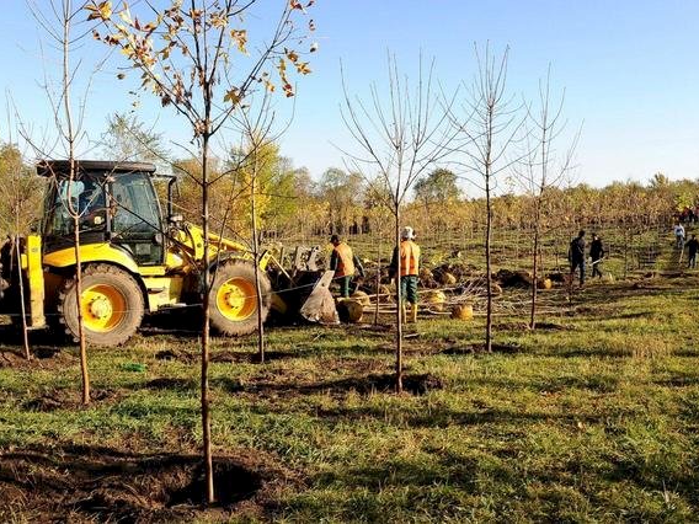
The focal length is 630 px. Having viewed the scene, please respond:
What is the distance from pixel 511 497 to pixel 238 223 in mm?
17696

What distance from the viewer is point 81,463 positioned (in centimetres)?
467

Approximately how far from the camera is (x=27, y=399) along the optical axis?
20.9ft

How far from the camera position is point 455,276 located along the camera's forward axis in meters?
19.2

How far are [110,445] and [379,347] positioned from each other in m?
4.59

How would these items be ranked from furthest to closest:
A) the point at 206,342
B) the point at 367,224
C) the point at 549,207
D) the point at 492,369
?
the point at 367,224
the point at 549,207
the point at 492,369
the point at 206,342

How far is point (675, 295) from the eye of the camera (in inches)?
591

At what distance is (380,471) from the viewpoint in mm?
4500

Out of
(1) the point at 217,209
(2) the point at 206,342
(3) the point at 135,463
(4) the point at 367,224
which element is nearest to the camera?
(2) the point at 206,342

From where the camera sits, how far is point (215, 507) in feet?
13.1

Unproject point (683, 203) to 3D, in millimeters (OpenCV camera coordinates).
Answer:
(22120, -3868, 41687)

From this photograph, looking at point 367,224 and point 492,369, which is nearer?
point 492,369

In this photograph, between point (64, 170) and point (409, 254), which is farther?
point (409, 254)

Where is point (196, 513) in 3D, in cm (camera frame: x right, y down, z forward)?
(-95, 155, 389)

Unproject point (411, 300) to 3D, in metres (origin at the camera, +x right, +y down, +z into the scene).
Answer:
(1.08, 0.67, 10.95)

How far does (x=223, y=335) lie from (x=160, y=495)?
6031 mm

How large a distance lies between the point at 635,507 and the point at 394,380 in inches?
124

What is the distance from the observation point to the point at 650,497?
4.11 meters

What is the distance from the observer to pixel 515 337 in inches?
380

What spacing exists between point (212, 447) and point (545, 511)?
2555 millimetres

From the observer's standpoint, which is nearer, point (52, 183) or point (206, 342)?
point (206, 342)

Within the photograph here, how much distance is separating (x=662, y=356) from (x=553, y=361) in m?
1.50

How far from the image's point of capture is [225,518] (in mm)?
3814
